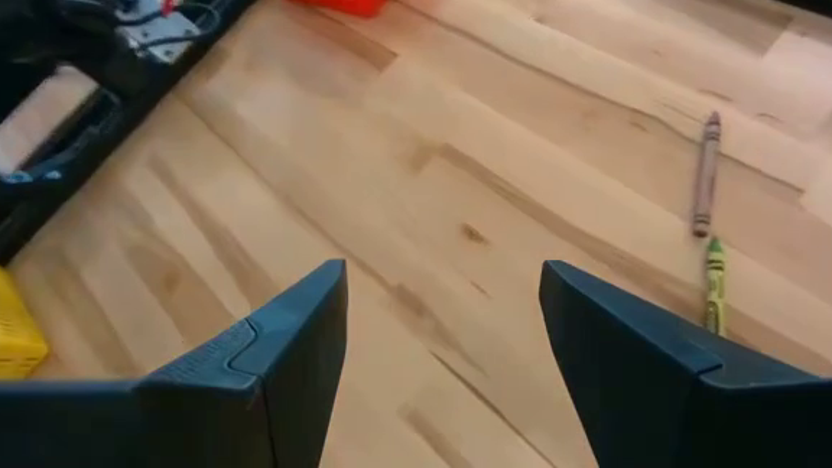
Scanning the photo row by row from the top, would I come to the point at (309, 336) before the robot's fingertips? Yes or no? No
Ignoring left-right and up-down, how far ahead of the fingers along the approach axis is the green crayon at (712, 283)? 6.2 inches
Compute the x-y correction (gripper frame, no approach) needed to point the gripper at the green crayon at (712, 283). Right by 6.9 inches and down by 3.5 inches
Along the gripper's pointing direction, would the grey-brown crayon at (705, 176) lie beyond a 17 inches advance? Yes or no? No
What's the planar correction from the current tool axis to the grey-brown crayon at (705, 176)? Right by 7.4 inches and down by 1.4 inches
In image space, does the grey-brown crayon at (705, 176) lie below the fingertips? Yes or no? No
